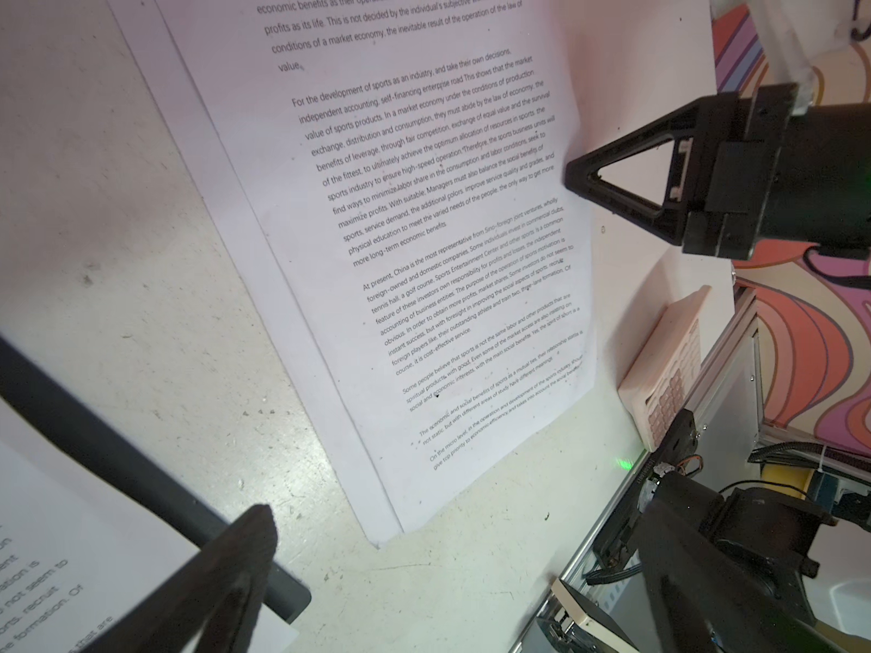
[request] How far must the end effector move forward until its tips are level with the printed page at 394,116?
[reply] 5.9 inches
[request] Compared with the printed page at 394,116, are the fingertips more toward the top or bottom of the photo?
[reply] bottom
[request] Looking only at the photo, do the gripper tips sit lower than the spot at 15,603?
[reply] no
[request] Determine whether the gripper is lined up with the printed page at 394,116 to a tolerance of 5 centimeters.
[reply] no
